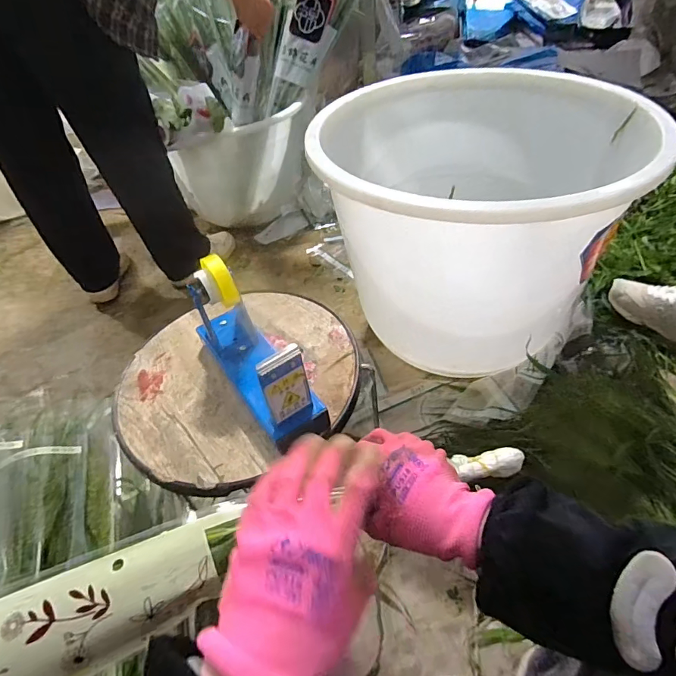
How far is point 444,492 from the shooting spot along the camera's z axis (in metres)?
0.357

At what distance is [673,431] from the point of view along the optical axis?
817 mm

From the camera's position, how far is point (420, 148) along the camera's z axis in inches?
44.41

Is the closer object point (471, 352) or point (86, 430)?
point (86, 430)

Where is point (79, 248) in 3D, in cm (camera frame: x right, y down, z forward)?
(-71.2, -24.9, 122.9)

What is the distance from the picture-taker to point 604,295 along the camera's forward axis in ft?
3.721

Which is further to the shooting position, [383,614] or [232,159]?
[232,159]

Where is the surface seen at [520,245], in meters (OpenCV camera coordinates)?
(0.328, -0.166, 0.774)

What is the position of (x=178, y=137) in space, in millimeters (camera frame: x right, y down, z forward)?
(-438, -555, 1204)

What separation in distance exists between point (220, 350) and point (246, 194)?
1108 millimetres

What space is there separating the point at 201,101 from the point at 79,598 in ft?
3.891

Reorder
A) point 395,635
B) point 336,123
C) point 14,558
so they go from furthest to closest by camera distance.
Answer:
point 336,123 → point 395,635 → point 14,558

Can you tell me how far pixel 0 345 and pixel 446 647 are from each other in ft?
4.566

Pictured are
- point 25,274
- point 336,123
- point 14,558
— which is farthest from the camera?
point 25,274

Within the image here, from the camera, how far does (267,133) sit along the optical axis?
1366 millimetres

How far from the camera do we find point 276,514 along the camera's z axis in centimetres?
28.4

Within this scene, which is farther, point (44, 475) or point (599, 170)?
point (599, 170)

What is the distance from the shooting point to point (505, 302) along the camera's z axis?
850 millimetres

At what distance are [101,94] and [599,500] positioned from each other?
126.5 cm

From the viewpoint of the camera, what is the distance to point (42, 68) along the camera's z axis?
917mm

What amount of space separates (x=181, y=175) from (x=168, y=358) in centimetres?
113.2

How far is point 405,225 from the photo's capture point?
79.3 cm

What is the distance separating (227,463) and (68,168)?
41.94 inches
